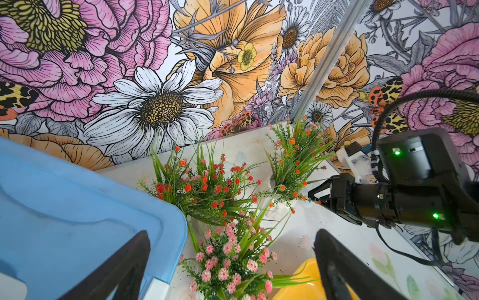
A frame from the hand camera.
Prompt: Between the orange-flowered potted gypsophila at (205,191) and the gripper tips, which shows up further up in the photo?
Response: The orange-flowered potted gypsophila at (205,191) is further up in the photo.

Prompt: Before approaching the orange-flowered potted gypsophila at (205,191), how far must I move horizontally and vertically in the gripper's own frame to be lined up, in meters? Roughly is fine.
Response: To center the orange-flowered potted gypsophila at (205,191) on the tool axis, the gripper moves 0.05 meters to the left and 0.10 meters down.

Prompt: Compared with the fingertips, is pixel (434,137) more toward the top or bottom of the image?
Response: Pixel (434,137) is nearer the top of the image than the fingertips.

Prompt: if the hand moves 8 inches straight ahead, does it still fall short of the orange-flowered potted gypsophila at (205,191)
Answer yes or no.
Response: No.

